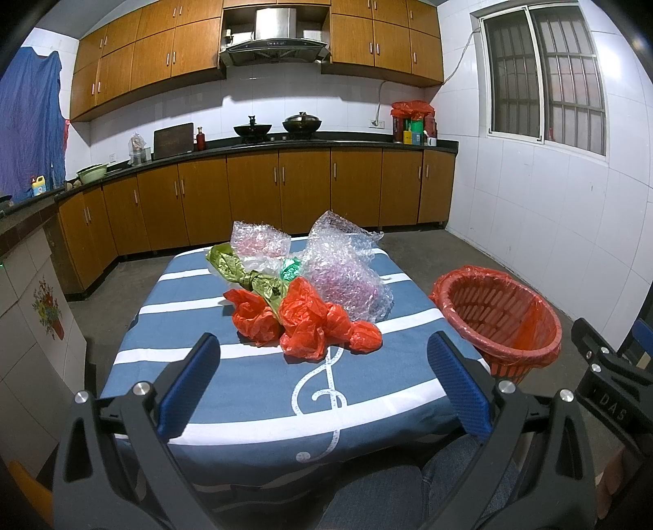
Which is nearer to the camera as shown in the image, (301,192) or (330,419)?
(330,419)

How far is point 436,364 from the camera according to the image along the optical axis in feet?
0.34

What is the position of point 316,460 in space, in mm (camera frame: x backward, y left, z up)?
(-217, 9, -215)

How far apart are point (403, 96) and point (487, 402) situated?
9.308 ft

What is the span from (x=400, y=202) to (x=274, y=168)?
108.1 centimetres

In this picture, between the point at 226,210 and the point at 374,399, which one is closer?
the point at 374,399

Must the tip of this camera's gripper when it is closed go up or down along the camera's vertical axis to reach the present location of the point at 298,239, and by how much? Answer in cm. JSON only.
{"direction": "up", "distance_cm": 11.1}

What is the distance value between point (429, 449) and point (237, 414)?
270 millimetres

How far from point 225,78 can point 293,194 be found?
1371 mm

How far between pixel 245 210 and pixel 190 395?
1856 mm

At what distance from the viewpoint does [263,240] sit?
0.49 meters

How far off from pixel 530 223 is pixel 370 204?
128.0cm

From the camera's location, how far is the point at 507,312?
0.49 meters

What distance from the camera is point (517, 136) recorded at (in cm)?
123.6

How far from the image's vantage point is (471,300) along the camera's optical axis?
52.8cm

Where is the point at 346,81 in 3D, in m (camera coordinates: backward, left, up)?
(-1.938, -0.207, 1.793)

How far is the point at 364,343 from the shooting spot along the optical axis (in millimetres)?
330

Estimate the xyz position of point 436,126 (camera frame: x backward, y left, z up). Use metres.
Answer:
(-2.073, -1.128, 1.423)

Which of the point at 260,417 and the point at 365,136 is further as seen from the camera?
the point at 365,136

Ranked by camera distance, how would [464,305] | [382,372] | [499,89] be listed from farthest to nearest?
[499,89]
[464,305]
[382,372]

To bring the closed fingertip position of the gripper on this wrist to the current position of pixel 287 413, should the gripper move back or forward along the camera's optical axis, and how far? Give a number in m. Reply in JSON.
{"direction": "forward", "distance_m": 0.116}

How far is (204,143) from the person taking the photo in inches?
74.41

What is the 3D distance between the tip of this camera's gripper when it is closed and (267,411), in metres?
0.19

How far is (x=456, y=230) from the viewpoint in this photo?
6.955ft

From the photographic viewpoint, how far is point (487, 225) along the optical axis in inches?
67.73

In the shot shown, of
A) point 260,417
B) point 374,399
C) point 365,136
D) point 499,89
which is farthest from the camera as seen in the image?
point 365,136

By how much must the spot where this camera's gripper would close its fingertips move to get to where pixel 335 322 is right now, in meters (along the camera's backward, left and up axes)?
(-0.206, -0.014, -0.041)
